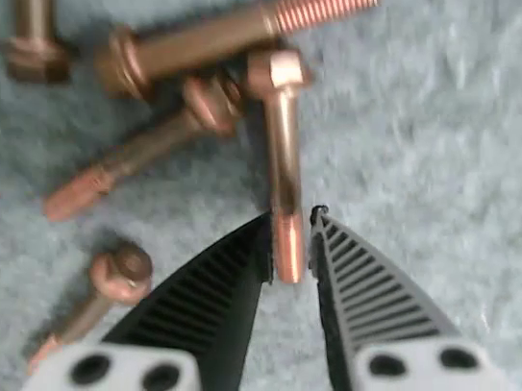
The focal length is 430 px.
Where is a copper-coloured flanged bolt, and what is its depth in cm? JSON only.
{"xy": [121, 275], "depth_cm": 13.5}
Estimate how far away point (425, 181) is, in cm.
13.2
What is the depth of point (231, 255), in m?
0.108
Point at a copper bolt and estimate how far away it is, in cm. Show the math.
Location: (130, 63)
Opposite edges: (97, 71), (374, 5)
Span in pixels = √((374 - 97)² + (71 - 5)²) = 285 px
True span ≈ 7.3 cm
Distance from the camera = focal length · true span / span in pixels = 430 · 7.3 / 285 = 11.0 cm
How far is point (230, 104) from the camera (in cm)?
11.5
